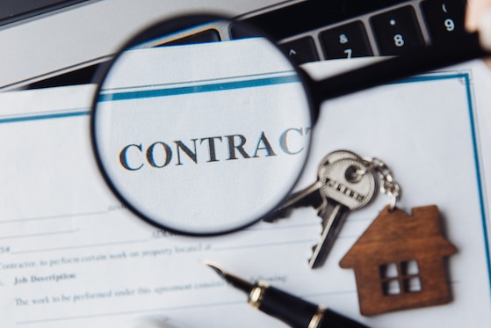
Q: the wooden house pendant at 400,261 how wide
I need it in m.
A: 0.047 meters
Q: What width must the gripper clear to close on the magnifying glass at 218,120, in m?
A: 0.077 meters
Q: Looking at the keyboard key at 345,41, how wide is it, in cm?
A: 1.7 centimeters
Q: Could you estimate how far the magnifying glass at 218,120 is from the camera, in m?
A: 0.304 meters
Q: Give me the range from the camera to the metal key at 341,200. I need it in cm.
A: 30.5 centimeters
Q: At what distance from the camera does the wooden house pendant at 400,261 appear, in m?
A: 0.306 meters
